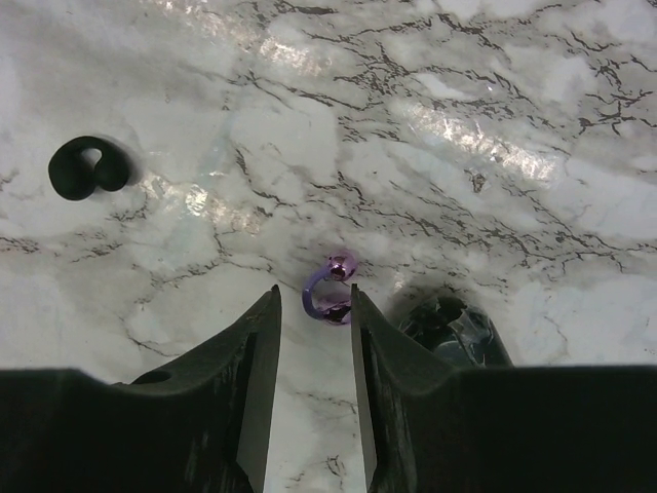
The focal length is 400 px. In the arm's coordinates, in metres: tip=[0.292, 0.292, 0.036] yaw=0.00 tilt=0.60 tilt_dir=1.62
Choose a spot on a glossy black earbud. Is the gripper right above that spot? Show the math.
Glossy black earbud: at (452, 324)
Going straight down, the gripper lands at: (317, 283)
Gap right in the picture ≈ 0.051 m
Gap up in the picture ≈ -0.008 m
Picture right, in the arm's axes = (cos(yaw), sin(yaw)) = (cos(0.00), sin(0.00)) = (1.000, 0.000)
Picture up, in the arm's axes = (-sin(yaw), cos(yaw)) = (0.000, 1.000)
Move = gap right · picture right + gap up · picture up = 0.051 · (1.000, 0.000) + (-0.008) · (0.000, 1.000) = (0.051, -0.008) m
Goal = tip + move = (0.292, 0.292) + (0.051, -0.008) = (0.343, 0.284) m
Distance to move = √(0.051² + (-0.008)²) = 0.052 m
Lined up (within 0.02 m)? 0.052 ≥ 0.02, so no
